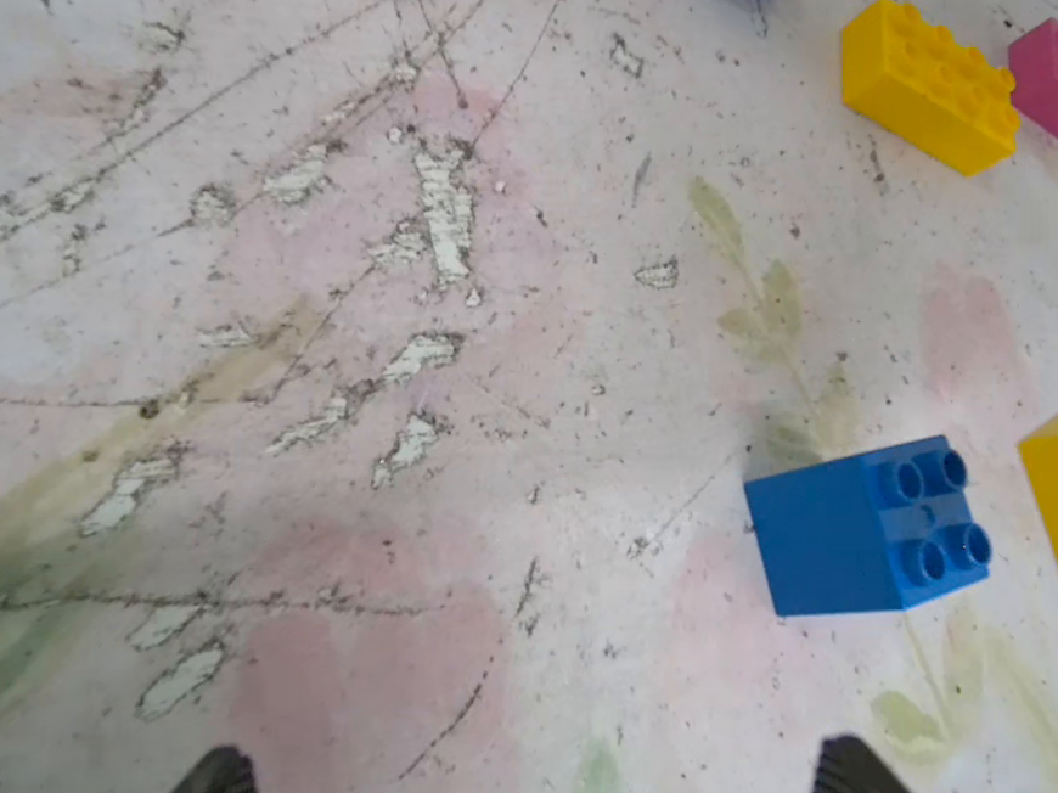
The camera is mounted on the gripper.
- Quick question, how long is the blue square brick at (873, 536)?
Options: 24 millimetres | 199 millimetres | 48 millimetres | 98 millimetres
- 48 millimetres
